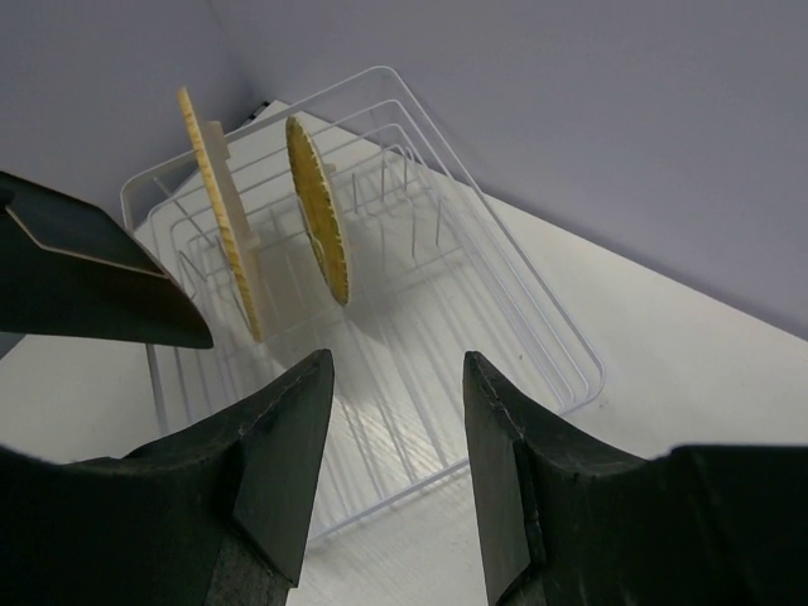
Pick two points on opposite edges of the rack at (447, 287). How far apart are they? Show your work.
Physical size ≈ 40.0 cm
Edge pixels: (155, 397), (497, 217)
Apparent size = √((497 - 155)² + (397 - 217)²) = 386 px
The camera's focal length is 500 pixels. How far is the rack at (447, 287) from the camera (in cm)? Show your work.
Distance from the camera = focal length × physical size / apparent size = 500 × 40.0 / 386 = 51.8 cm
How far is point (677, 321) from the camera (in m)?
0.451
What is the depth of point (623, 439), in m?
0.413
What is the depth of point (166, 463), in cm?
6.5
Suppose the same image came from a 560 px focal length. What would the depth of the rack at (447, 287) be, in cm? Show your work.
Distance from the camera = focal length × physical size / apparent size = 560 × 40.0 / 386 = 58.0 cm
